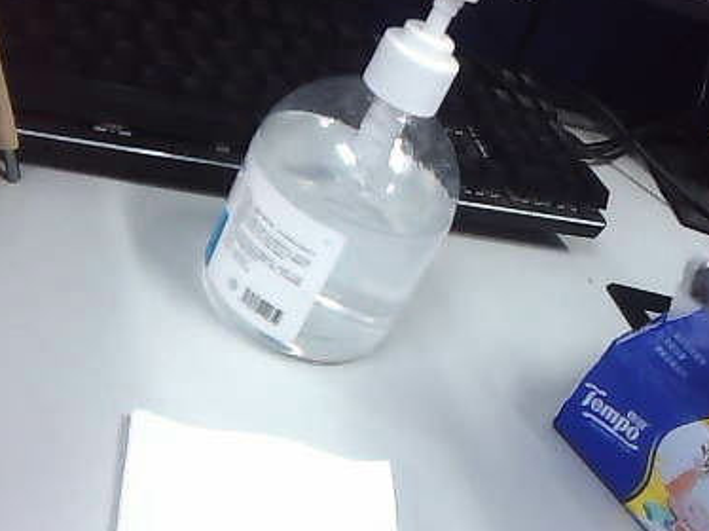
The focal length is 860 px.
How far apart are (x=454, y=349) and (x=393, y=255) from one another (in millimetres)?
90

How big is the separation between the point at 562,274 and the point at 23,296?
30.7 cm

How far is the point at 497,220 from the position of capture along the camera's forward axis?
0.484 metres

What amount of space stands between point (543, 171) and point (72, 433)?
0.316 meters

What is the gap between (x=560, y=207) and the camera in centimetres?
49.7

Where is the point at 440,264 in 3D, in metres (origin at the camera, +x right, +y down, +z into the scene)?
(0.046, -0.001, 0.455)

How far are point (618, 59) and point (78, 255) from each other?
570 millimetres

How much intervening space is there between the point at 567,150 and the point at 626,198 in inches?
5.61

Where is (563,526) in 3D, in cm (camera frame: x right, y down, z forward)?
(8.3, 10.3, 33.4)

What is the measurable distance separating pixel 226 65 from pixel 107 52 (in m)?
0.060

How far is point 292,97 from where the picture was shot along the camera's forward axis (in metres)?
0.328

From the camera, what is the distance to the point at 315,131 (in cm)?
31.0

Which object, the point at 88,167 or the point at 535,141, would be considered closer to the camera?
the point at 88,167

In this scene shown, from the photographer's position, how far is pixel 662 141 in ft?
2.440

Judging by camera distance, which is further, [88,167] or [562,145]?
[562,145]

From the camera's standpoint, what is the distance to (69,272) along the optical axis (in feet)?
1.097

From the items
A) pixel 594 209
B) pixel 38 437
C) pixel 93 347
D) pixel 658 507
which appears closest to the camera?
pixel 38 437

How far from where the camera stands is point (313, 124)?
312 millimetres

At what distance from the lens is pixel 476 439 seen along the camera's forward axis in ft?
1.163

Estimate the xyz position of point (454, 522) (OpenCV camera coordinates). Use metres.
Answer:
(0.037, 0.094, 0.313)

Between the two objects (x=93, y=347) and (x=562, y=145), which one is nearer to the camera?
(x=93, y=347)

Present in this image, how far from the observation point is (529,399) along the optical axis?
392 millimetres

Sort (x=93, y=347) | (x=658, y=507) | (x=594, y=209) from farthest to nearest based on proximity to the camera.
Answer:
(x=594, y=209), (x=658, y=507), (x=93, y=347)
